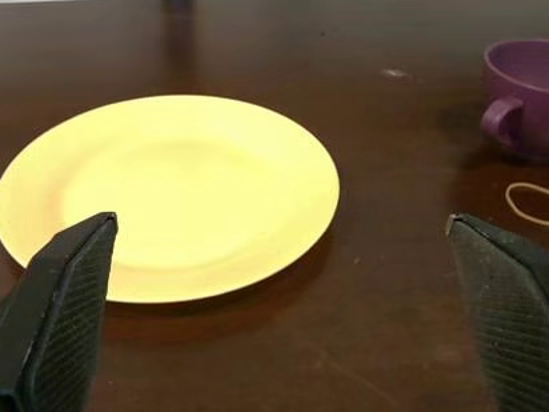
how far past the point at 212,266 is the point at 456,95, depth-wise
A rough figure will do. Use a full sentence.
Behind the point at 212,266, at a greater camera distance, sits the point at 456,95, by 15 centimetres.

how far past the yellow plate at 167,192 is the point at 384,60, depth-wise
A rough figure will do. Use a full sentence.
Behind the yellow plate at 167,192, at a greater camera distance, sits the point at 384,60, by 17 centimetres.

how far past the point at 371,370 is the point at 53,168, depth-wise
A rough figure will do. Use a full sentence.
Behind the point at 371,370, at a greater camera distance, sits the point at 53,168, by 8 centimetres.

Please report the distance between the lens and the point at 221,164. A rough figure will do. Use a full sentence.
The point at 221,164 sits 34 centimetres from the camera.

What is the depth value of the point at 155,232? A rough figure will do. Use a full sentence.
The camera is separated from the point at 155,232 by 30 centimetres.

